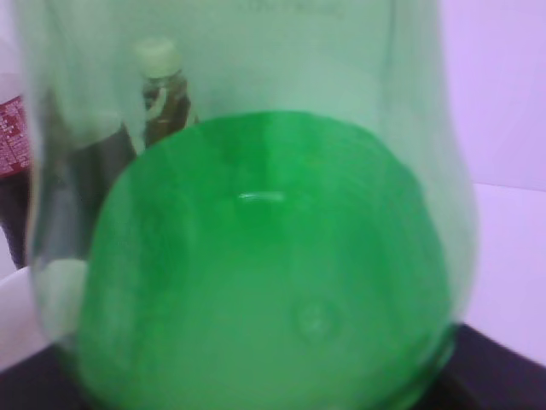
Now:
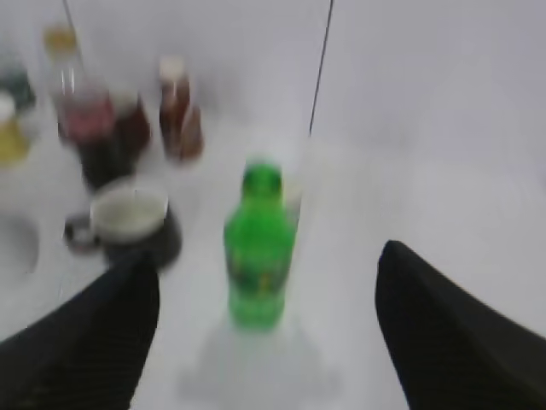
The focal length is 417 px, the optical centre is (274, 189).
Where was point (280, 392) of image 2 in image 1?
out of view
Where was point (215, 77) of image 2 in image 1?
[241, 104]
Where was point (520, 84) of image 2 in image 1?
out of view
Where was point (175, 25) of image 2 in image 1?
[177, 25]
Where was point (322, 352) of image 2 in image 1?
out of view
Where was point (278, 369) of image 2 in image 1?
out of view
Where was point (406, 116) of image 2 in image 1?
out of view
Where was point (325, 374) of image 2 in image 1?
out of view
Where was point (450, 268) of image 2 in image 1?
out of view
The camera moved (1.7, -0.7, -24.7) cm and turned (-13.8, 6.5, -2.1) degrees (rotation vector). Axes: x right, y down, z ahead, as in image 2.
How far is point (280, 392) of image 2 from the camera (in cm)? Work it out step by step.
Same point in image 1: out of view, so can't triangulate
Estimated depth ≈ 35.0 cm
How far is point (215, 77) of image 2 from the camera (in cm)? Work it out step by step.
Same point in image 1: (241, 104)
Lens distortion: small
Corrected for the turn = (241, 104) rotated by (13.8, -6.5, 2.1) degrees = (193, -13)
Parallax in y = -13 - 77 = -90 px
Pixels from centre = -13 - 189 = -202 px
Depth = (focal length * move down - pixels from centre * move ahead) / parallax = (417 * (-0.7) - (-202) * (-24.7)) / (-90) = (-291.9 - 4989.4) / (-90) = -5281.3 / (-90) = 58.7 cm
